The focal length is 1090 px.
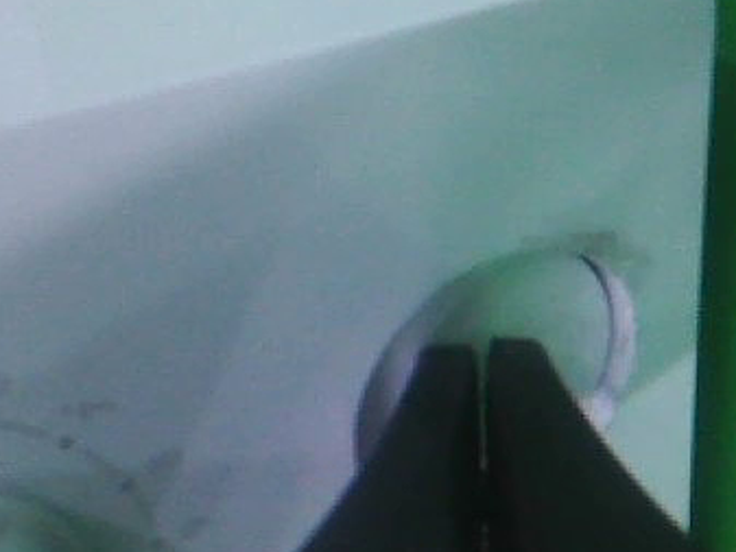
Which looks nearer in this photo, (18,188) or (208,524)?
(18,188)

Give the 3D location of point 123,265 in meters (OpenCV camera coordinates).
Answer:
(-0.020, -0.001, 0.094)

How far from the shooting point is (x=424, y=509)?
8.7 cm

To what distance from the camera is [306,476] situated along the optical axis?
0.372ft

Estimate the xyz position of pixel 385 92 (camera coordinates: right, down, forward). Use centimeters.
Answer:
(0.1, -1.6, 9.7)

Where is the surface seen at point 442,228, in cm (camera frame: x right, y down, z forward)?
(0.7, -0.5, 10.6)

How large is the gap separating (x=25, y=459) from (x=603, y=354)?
2.35 inches

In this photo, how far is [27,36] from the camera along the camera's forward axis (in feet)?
0.33

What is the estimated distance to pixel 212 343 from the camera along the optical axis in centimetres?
10.1

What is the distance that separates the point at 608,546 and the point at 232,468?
42mm

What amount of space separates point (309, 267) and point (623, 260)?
37 mm

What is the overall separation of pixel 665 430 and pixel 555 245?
0.04 meters

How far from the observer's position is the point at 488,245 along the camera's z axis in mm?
109

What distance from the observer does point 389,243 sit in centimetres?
10.4

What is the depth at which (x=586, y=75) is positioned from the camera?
0.10 m

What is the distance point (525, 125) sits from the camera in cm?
10.4

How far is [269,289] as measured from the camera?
10.1cm
